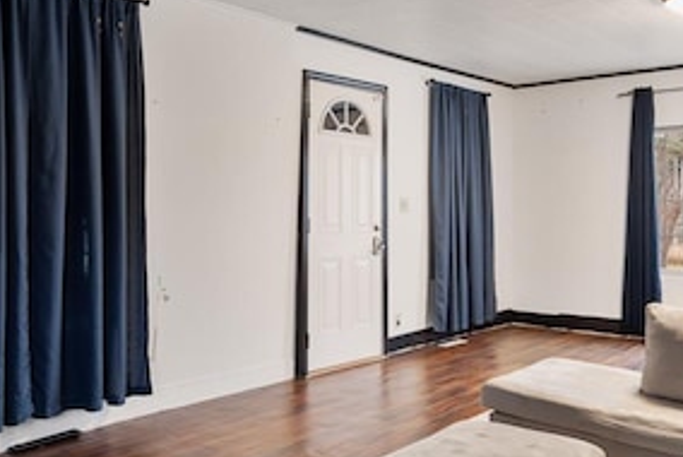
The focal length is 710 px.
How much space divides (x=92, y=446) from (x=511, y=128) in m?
5.77

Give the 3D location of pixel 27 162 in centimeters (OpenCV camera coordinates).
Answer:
(-162, -34, 367)

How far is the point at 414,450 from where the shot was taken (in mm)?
2674

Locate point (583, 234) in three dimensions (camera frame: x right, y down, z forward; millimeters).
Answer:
(2540, 66, 7482)

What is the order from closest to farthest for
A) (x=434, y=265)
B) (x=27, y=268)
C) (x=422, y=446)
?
(x=422, y=446)
(x=27, y=268)
(x=434, y=265)

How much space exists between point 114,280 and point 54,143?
82 cm

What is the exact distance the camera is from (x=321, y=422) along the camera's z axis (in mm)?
4247

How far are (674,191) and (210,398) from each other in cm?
501

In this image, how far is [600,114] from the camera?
24.1ft

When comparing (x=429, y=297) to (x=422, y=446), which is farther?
(x=429, y=297)

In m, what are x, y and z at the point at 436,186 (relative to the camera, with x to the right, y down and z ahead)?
(0.90, -0.40, 6.78)

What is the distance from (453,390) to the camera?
16.3ft

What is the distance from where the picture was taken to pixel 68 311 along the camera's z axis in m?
3.88

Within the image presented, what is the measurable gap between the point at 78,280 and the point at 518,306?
535cm

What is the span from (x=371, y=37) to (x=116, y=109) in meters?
2.43

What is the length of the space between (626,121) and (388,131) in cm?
262

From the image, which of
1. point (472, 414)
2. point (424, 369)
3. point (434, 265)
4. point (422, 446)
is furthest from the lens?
point (434, 265)

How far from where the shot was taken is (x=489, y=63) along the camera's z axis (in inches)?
266

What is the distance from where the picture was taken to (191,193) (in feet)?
15.1

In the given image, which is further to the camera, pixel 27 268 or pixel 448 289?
pixel 448 289

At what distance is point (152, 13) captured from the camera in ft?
14.4

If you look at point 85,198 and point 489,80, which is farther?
point 489,80

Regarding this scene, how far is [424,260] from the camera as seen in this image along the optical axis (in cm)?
677
